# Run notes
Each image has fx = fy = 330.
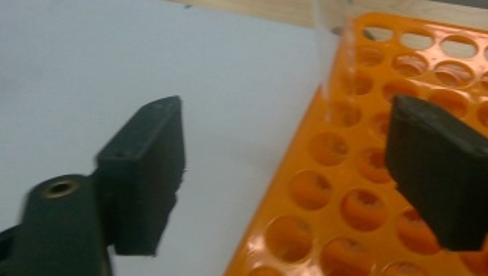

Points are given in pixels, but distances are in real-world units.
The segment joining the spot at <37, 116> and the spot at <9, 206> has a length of 7.5 centimeters.
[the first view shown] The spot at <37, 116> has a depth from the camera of 26.1 centimeters.
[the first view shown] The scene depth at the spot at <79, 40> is 31.2 centimeters.
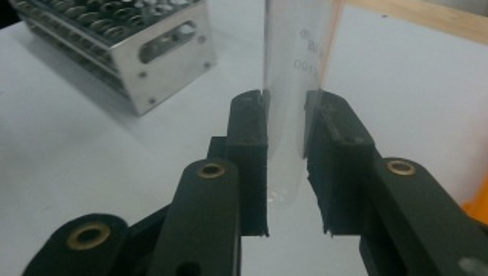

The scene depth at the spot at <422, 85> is 30.3 centimeters.
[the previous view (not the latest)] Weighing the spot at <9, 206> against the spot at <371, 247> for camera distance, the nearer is the spot at <371, 247>.
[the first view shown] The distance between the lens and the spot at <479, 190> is 7.0 centimeters.
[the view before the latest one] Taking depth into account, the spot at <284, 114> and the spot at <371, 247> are 12.2 centimeters apart.
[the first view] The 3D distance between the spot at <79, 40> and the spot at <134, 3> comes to 6.7 centimeters.
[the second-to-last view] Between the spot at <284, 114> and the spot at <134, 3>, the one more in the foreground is the spot at <284, 114>.
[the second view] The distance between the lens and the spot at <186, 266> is 5.2 centimeters.
